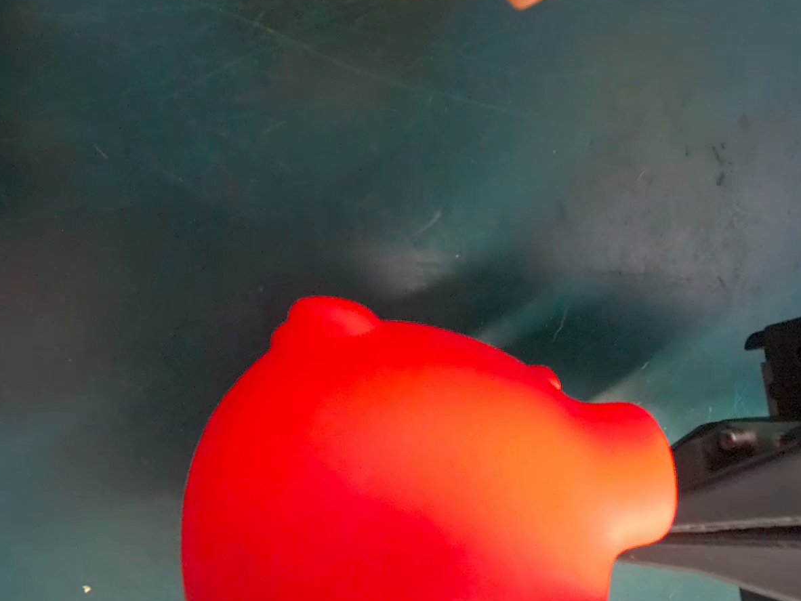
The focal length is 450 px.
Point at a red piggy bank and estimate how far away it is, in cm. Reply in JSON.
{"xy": [417, 505], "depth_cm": 8.2}
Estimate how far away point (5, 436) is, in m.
0.13
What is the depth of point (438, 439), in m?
0.08
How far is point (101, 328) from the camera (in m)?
0.13
